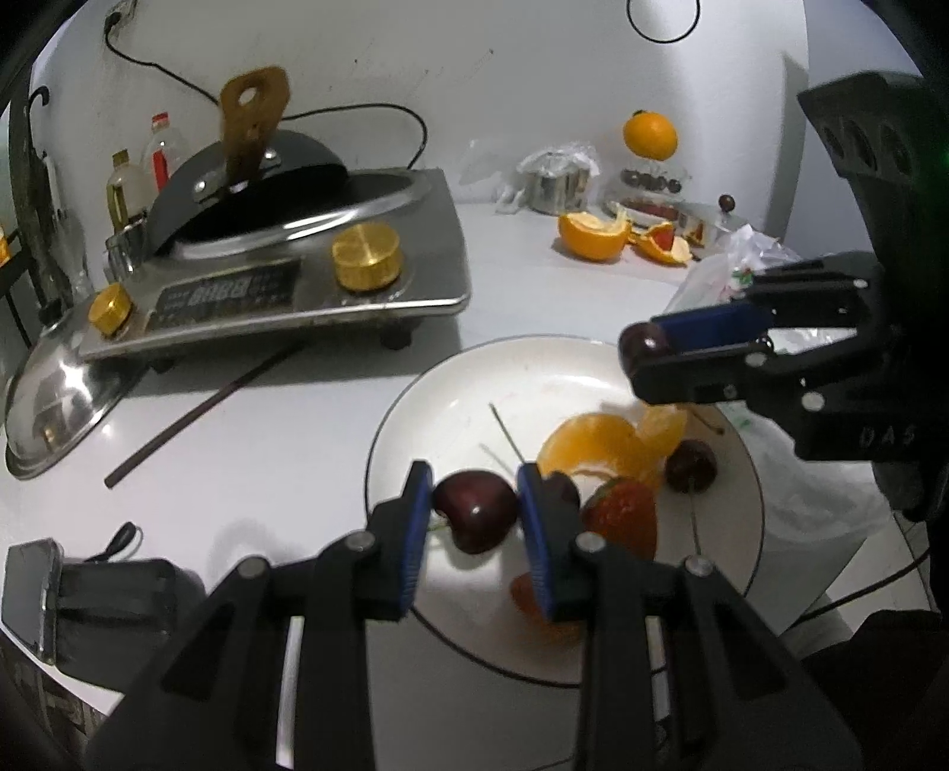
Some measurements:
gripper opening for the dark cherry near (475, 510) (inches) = 0.9
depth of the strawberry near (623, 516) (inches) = 4.9
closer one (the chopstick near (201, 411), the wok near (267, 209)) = chopstick
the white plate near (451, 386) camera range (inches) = 7.7
